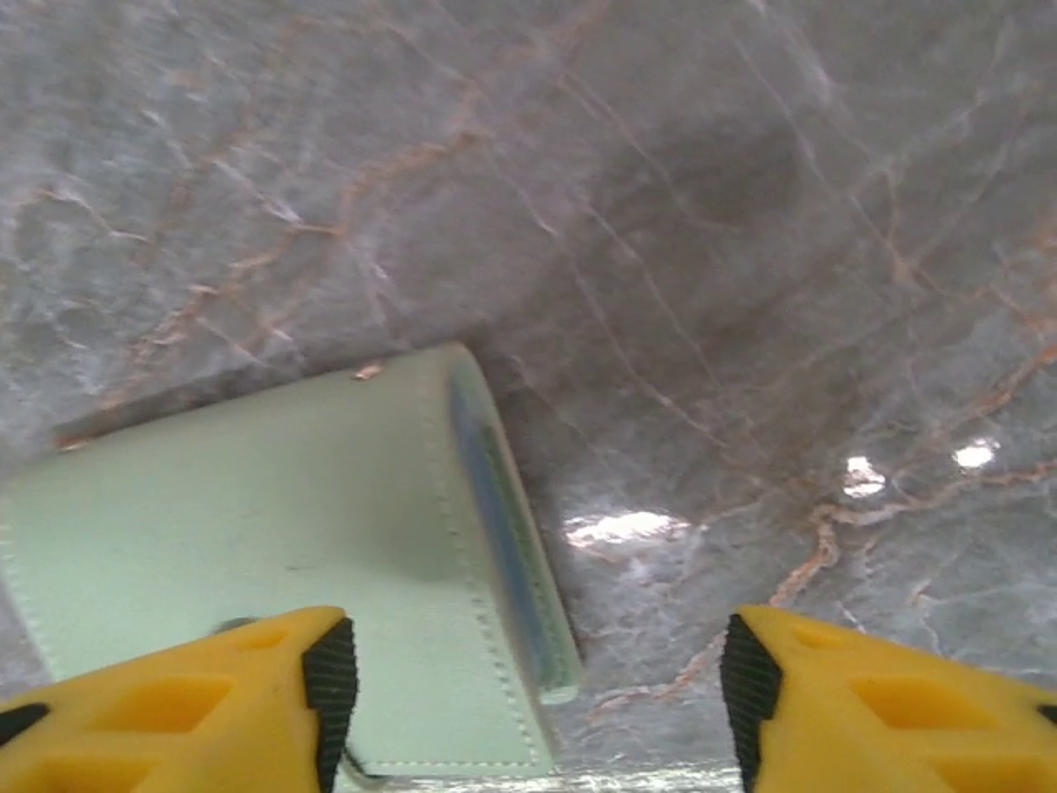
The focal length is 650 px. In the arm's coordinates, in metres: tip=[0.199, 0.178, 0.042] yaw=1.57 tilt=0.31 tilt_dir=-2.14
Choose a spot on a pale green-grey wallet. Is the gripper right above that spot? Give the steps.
Pale green-grey wallet: at (357, 491)
Going straight down, the gripper lands at: (578, 536)
Offset right in the image ≈ -0.033 m
Offset up in the image ≈ 0.014 m
Image right, in the arm's axes = (cos(yaw), sin(yaw)) = (cos(1.57), sin(1.57)) = (0.001, 1.000)
Image up, in the arm's axes = (-sin(yaw), cos(yaw)) = (-1.000, 0.001)
Move = offset right × image right + offset up × image up = -0.033 × (0.001, 1.000) + 0.014 × (-1.000, 0.001) = (-0.014, -0.033) m
Goal = tip + move = (0.199, 0.178) + (-0.014, -0.033) = (0.185, 0.145) m
Distance to move = √((-0.014)² + (-0.033)²) = 0.036 m
Lined up (within 0.02 m)? 0.036 ≥ 0.02, so no
